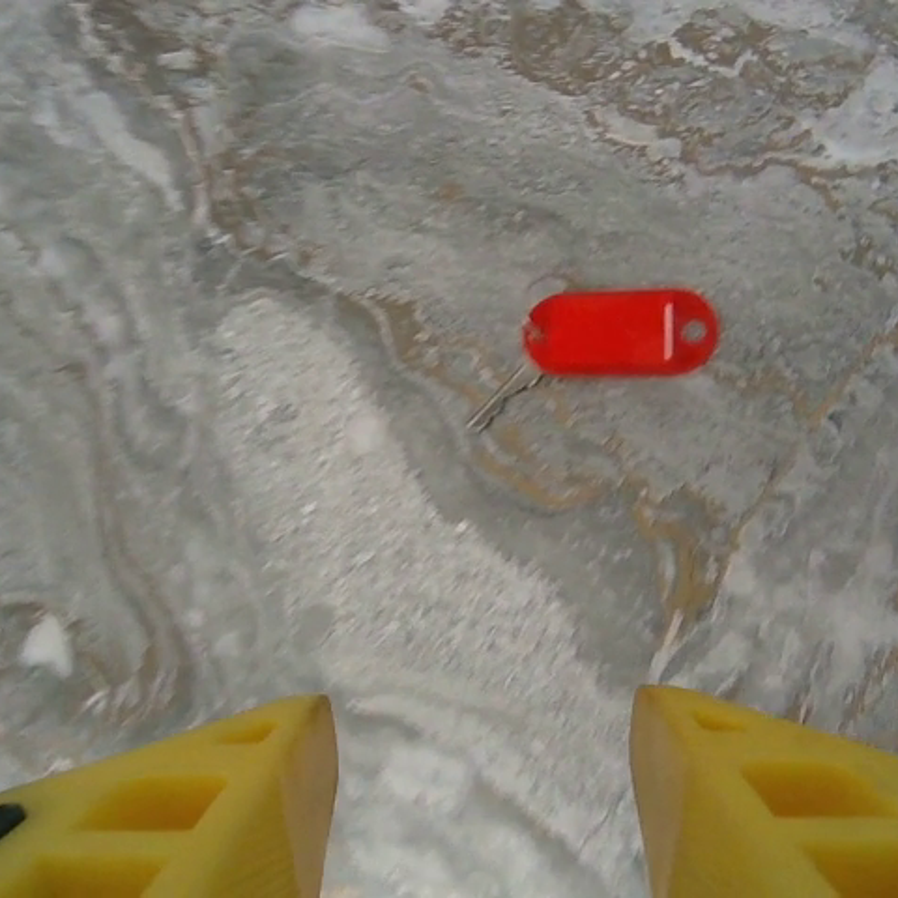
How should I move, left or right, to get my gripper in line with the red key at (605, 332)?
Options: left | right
right
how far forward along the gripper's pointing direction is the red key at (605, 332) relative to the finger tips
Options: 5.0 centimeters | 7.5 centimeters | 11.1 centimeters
11.1 centimeters
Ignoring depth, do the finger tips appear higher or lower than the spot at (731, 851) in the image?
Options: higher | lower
higher
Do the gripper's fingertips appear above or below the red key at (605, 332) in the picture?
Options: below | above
below
